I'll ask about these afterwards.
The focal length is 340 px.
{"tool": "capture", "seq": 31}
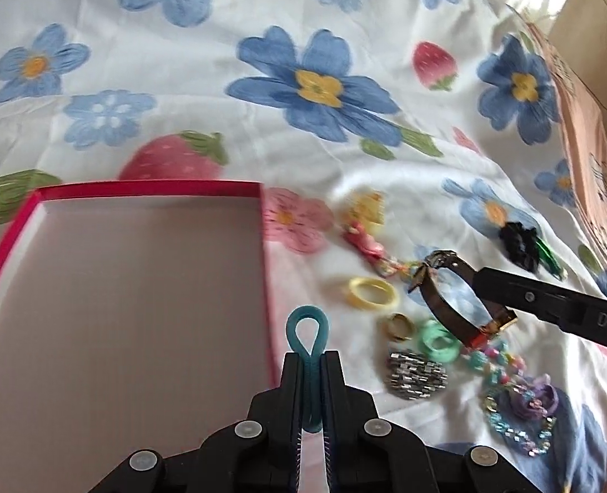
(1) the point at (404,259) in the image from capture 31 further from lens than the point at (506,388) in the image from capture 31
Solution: Yep
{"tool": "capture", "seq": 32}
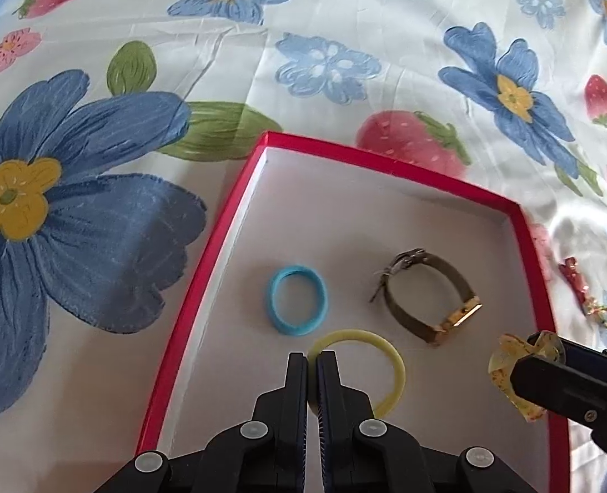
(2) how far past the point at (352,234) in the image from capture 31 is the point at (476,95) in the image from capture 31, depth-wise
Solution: About 34.0 centimeters
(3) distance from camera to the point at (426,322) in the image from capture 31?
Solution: About 24.1 centimeters
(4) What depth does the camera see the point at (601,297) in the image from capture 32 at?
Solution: About 24.9 centimeters
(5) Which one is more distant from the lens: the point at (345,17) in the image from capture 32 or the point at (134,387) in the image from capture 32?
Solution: The point at (345,17) in the image from capture 32
